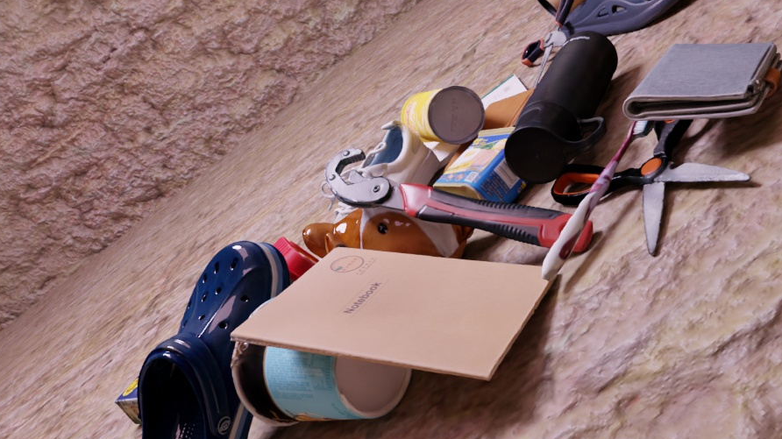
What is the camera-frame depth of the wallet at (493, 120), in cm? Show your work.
Opposite edges: (445, 169), (531, 89)
True size parallel to the image plane ≈ 14.2 cm
Apparent size = sqrt((531 - 445)^2 + (169 - 89)^2) = 117 px
Focal length ≈ 800 px
Depth = focal length * true size / apparent size = 800 * 14.2 / 117 = 97.1 cm
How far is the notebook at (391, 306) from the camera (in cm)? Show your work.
Opposite edges: (232, 337), (551, 282)
True size parallel to the image plane ≈ 24.7 cm
Apparent size = sqrt((551 - 232)^2 + (337 - 282)^2) = 324 px
Depth = focal length * true size / apparent size = 800 * 24.7 / 324 = 61.0 cm
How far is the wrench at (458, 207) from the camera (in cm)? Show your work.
Opposite edges: (326, 168), (587, 248)
True size parallel to the image plane ≈ 23.8 cm
Apparent size = sqrt((587 - 326)^2 + (248 - 168)^2) = 273 px
Depth = focal length * true size / apparent size = 800 * 23.8 / 273 = 69.7 cm
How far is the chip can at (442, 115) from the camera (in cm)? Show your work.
Opposite edges: (400, 115), (484, 115)
True size parallel to the image plane ≈ 10.7 cm
Apparent size = 484 - 400 = 84 px
Depth = focal length * true size / apparent size = 800 * 10.7 / 84 = 101.9 cm
